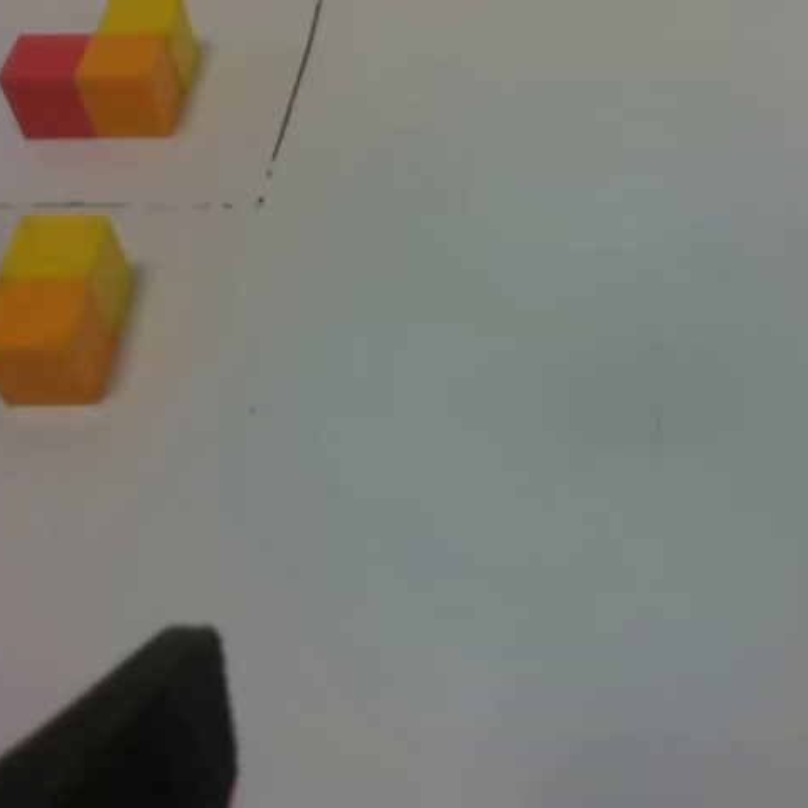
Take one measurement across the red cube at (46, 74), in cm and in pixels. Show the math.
Physical size ≈ 5.2 cm
Endpoints: (46, 36), (46, 137)
Size in the image = 137 - 36 = 101 px
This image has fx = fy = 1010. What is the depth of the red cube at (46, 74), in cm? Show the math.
Depth = focal length × physical size / size in the image = 1010 × 5.2 / 101 = 52.0 cm
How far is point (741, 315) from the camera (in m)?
0.480
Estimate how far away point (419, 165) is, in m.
0.557
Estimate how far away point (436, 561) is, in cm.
40.2
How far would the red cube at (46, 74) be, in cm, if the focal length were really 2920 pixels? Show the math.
Depth = focal length × physical size / size in the image = 2920 × 5.2 / 101 = 150.3 cm
